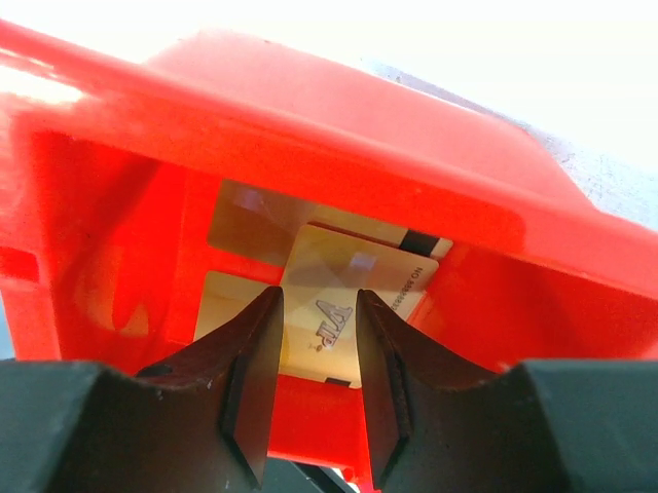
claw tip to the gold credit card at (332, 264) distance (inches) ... 0.7
